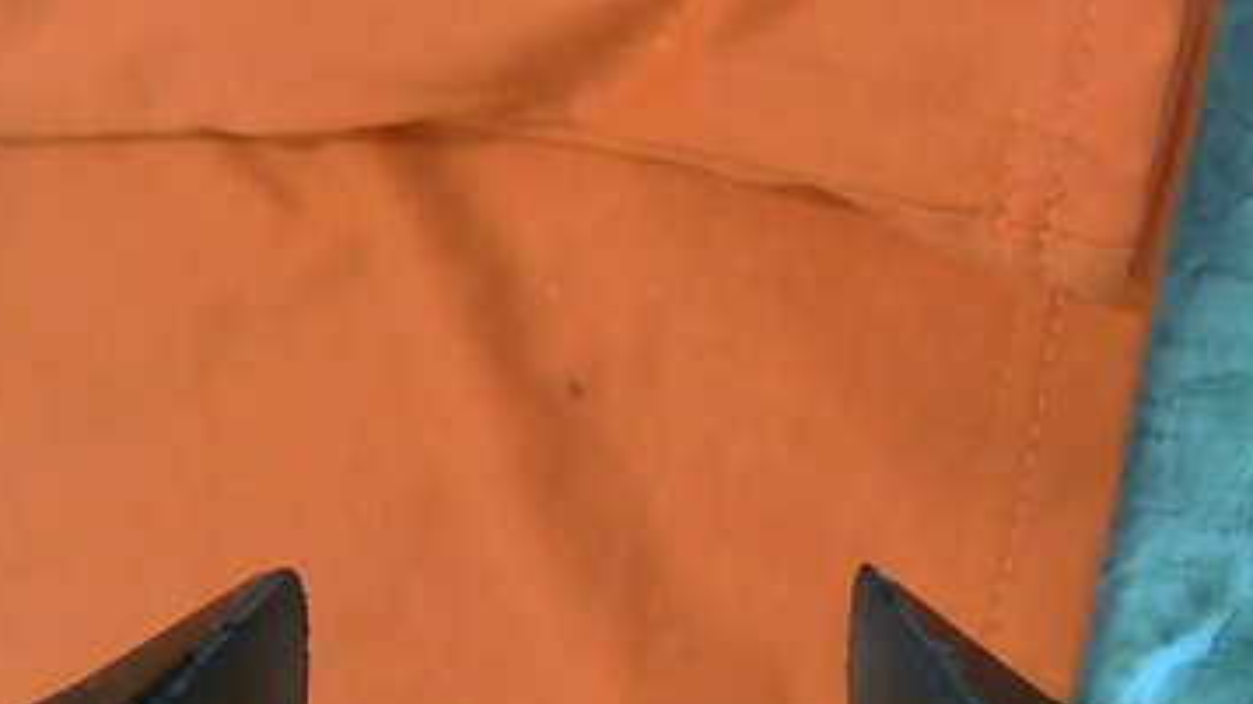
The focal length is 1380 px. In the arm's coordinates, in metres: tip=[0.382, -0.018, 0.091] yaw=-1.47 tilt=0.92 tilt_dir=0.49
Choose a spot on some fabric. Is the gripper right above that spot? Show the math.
Fabric: pixel (526, 148)
Going straight down, the gripper lands at: (801, 534)
Gap right in the picture ≈ -0.049 m
Gap up in the picture ≈ 0.062 m
Picture right, in the arm's axes = (cos(yaw), sin(yaw)) = (cos(-1.47), sin(-1.47)) = (0.101, -0.995)
Picture up, in the arm's axes = (-sin(yaw), cos(yaw)) = (0.995, 0.101)
Move = gap right × picture right + gap up × picture up = -0.049 × (0.101, -0.995) + 0.062 × (0.995, 0.101) = (0.057, 0.055) m
Goal = tip + move = (0.382, -0.018) + (0.057, 0.055) = (0.439, 0.037) m
Distance to move = √(0.057² + 0.055²) = 0.079 m
Lined up (within 0.02 m)? 0.079 ≥ 0.02, so no
